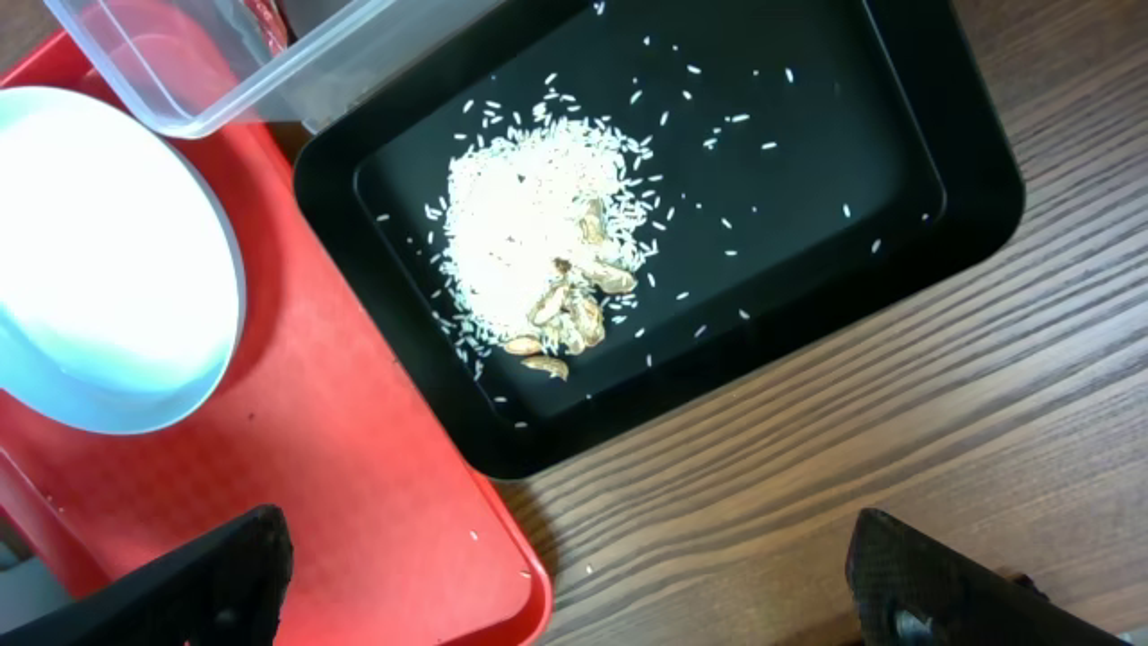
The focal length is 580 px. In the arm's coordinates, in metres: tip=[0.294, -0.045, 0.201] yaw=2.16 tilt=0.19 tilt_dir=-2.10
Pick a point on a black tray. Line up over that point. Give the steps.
Black tray: pixel (883, 126)
Spot straight below the gripper: (605, 289)
Error right in the picture ≈ 0.125 m
Error up in the picture ≈ 0.078 m
Picture right, in the arm's axes = (cos(yaw), sin(yaw)) = (cos(2.16), sin(2.16)) = (-0.556, 0.831)
Picture up, in the arm's axes = (-sin(yaw), cos(yaw)) = (-0.831, -0.556)
Move = error right * picture right + error up * picture up = 0.125 * (-0.556, 0.831) + 0.078 * (-0.831, -0.556) = (-0.134, 0.061) m
New position = tip + move = (0.294, -0.045) + (-0.134, 0.061) = (0.160, 0.016) m
Length of the move = sqrt((-0.134)^2 + 0.061^2) = 0.147 m
Already lined up (within 0.02 m)? 0.147 >= 0.02, so no
